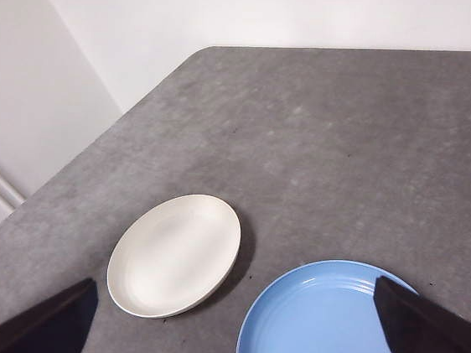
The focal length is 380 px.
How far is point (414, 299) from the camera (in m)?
0.10
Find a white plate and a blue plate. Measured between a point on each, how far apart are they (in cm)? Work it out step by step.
White plate: at (172, 258), depth: about 54.2 cm
Blue plate: at (311, 340), depth: about 39.7 cm
Offset across the image: about 18.1 cm
Depth offset = 54.2 - 39.7 = 14.5 cm
Distance = sqrt(offset across the image^2 + depth offset^2) = sqrt(18.1^2 + 14.5^2) = 23.2 cm
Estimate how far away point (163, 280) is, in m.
0.52
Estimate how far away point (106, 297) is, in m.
0.54
